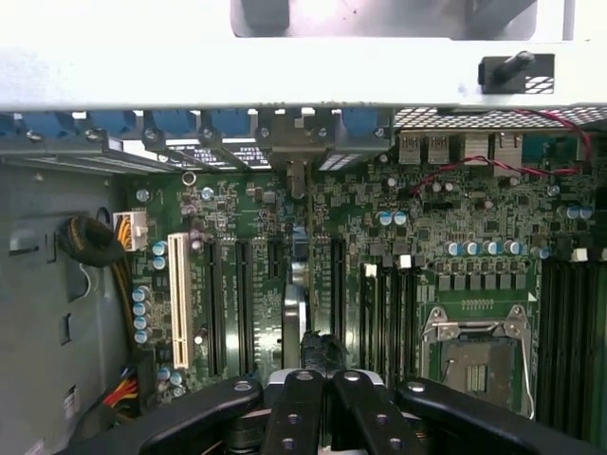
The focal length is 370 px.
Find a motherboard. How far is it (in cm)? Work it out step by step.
Location: (418, 274)
Edges: (131, 262), (542, 278)
Apparent size = sqrt((542 - 131)**2 + (278 - 262)**2) = 411 px
Physical size ~ 27.5 cm
Distance from the camera = focal length * physical size / apparent size = 370 * 27.5 / 411 = 24.8 cm
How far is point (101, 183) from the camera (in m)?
0.22
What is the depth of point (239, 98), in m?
0.09
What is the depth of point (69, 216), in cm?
19.1
